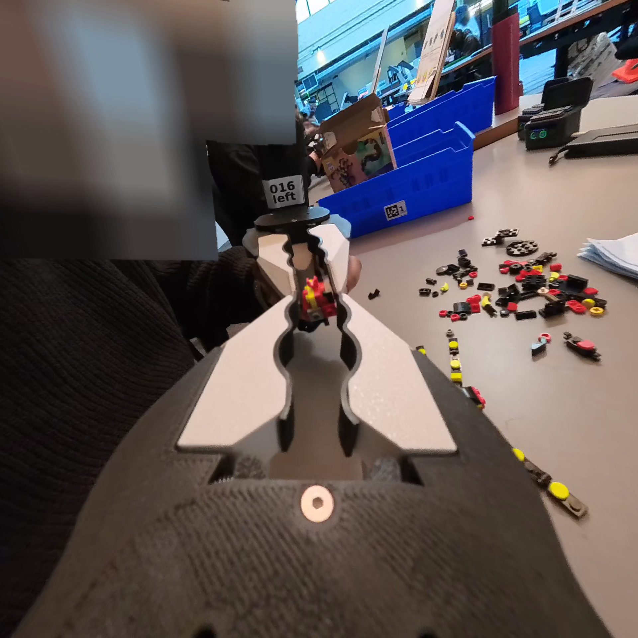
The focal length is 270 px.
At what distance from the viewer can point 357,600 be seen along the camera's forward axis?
0.129ft

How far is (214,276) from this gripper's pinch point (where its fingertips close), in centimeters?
29.2

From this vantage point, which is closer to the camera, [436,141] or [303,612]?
[303,612]

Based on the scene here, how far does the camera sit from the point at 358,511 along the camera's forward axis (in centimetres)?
4.9

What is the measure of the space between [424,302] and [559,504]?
0.22 metres

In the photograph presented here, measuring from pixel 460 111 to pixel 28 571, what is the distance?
1.03 metres

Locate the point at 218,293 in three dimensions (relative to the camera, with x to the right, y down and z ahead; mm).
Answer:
(-151, -38, 403)

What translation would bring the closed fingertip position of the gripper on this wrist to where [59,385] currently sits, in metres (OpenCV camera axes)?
(-0.190, 0.063, 0.044)

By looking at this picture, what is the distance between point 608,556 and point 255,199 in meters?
1.11

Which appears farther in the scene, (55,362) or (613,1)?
(613,1)

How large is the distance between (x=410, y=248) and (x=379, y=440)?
0.43 metres

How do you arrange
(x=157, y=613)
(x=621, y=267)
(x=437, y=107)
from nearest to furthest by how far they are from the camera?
(x=157, y=613)
(x=621, y=267)
(x=437, y=107)

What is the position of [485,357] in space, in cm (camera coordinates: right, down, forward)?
(15.0, 3.4, 24.1)

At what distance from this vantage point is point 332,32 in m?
4.72

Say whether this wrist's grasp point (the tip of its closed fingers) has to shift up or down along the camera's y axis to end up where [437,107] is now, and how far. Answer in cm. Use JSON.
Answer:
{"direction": "up", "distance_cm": 53.6}

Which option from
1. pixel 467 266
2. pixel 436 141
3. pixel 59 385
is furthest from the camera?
pixel 436 141

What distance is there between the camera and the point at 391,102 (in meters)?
4.27

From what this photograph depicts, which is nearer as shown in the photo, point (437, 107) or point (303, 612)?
point (303, 612)

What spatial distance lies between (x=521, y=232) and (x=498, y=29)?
0.73 m

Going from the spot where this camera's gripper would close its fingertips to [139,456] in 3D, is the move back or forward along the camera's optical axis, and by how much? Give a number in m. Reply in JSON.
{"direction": "back", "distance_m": 0.091}

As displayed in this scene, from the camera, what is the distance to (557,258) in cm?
29.7

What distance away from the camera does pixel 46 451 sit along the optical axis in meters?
0.18

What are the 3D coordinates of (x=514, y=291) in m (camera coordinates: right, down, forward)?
(0.205, -0.029, 0.280)

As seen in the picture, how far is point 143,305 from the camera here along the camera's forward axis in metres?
0.28

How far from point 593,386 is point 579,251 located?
0.18 m

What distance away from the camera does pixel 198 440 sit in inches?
2.54

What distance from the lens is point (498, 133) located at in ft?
2.29
